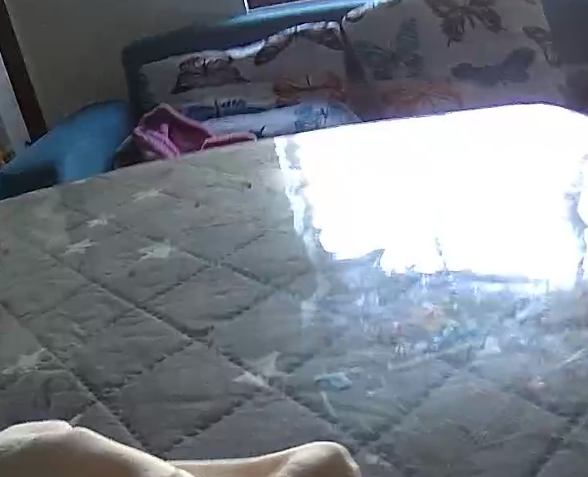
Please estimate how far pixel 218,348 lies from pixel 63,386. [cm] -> Roughly 7.6 centimetres.
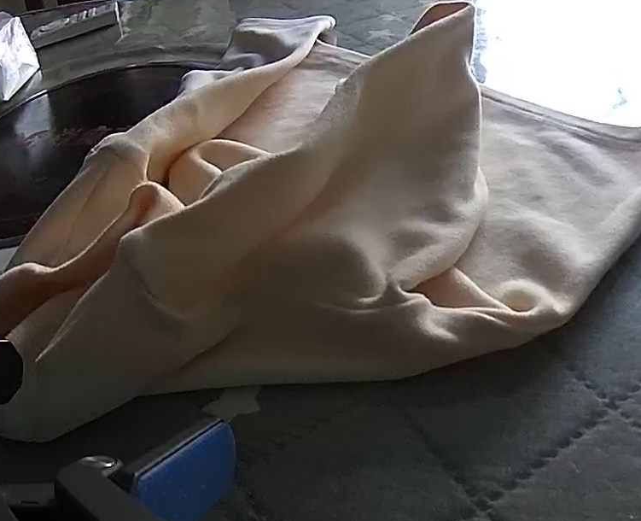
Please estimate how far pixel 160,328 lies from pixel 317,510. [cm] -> Roughly 7.6 centimetres.
